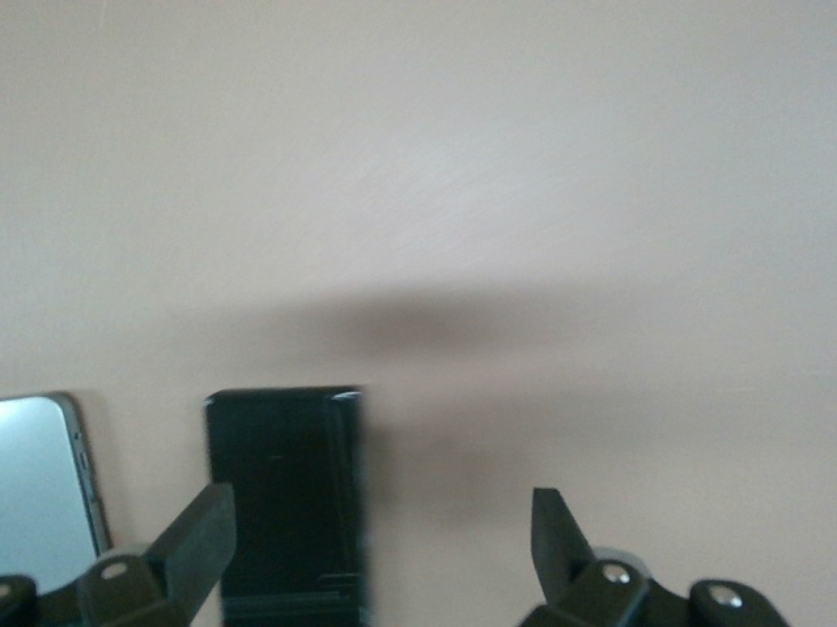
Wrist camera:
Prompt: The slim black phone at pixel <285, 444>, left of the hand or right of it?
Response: Left, no doubt.

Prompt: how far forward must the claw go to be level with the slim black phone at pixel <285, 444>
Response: The slim black phone at pixel <285, 444> is 2.7 in ahead.

